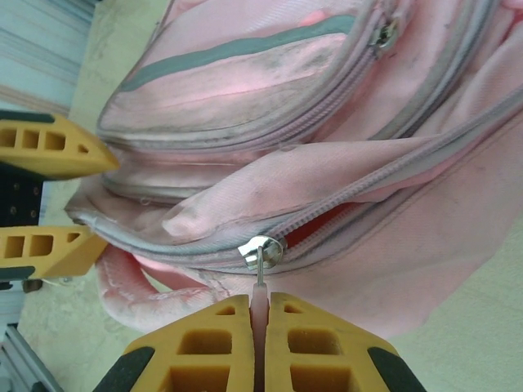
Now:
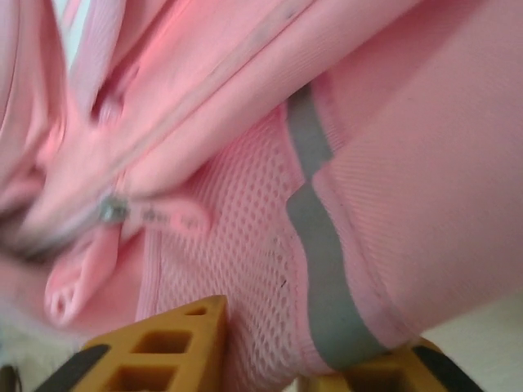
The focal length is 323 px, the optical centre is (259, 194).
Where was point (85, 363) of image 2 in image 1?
on the gripper
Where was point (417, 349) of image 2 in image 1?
on the gripper
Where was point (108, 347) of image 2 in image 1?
on the gripper
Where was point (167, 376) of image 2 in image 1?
on the gripper
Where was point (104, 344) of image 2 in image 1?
on the gripper
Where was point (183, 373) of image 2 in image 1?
on the gripper
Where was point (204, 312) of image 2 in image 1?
on the gripper
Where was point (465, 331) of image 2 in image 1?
out of view
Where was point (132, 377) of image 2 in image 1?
on the gripper
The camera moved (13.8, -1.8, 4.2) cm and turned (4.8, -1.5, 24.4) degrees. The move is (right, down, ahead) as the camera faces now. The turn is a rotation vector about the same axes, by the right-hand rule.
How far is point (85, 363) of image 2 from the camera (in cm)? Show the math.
Match in image 1: it moves with the camera, so can't triangulate
Depth by eye: about 5.9 cm
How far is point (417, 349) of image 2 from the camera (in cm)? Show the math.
Match in image 1: it moves with the camera, so can't triangulate
Depth by eye: about 6.3 cm
